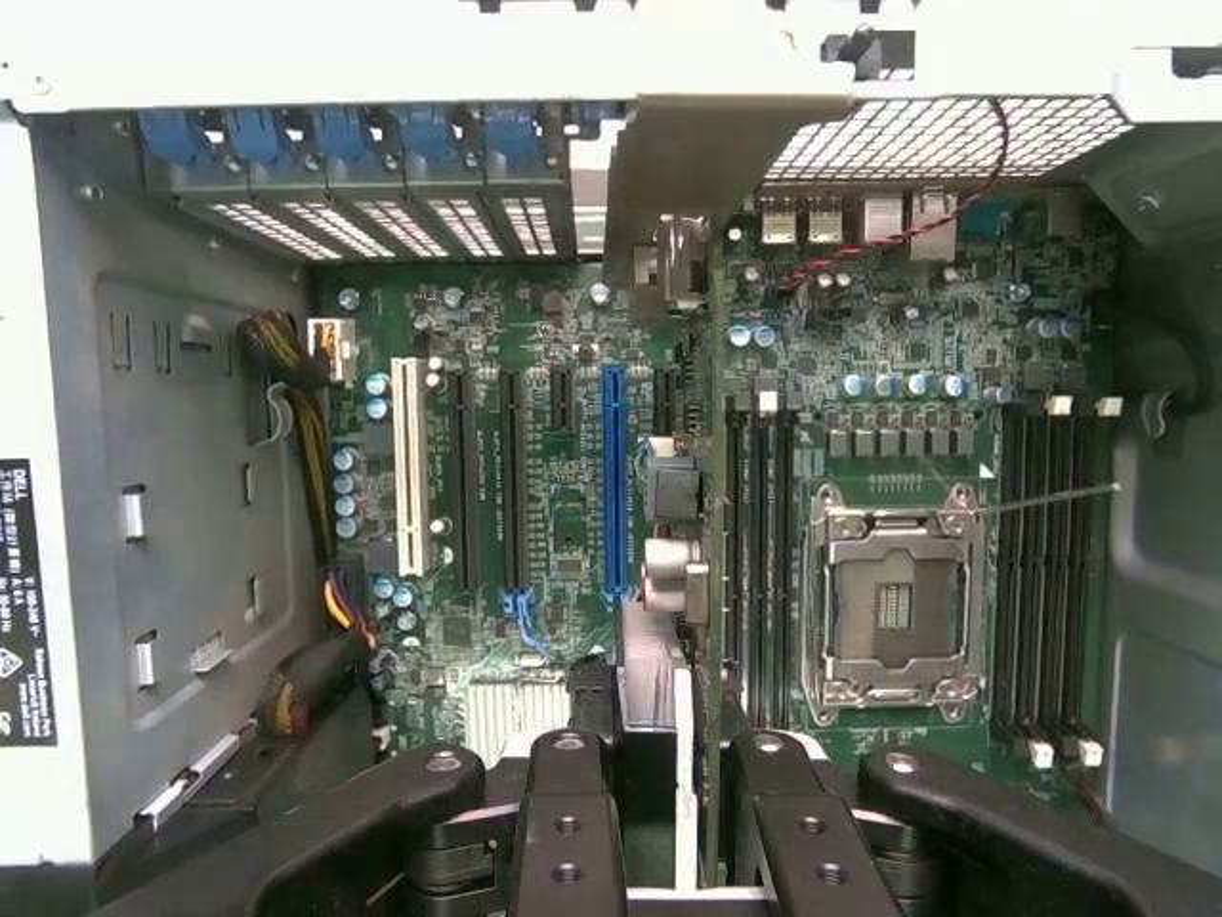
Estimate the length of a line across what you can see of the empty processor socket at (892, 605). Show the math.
Actual size ≈ 8.4 cm
Endpoints: (891, 506), (894, 704)
Apparent size = √((894 - 891)² + (704 - 506)²) = 198 px
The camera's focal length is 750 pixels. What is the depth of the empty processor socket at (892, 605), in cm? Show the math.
Depth = focal length × actual size / apparent size = 750 × 8.4 / 198 = 31.8 cm
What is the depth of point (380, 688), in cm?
31.0
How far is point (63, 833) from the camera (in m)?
0.17
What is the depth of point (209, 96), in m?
0.15
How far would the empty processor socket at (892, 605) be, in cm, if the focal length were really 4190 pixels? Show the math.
Depth = focal length × actual size / apparent size = 4190 × 8.4 / 198 = 177.8 cm
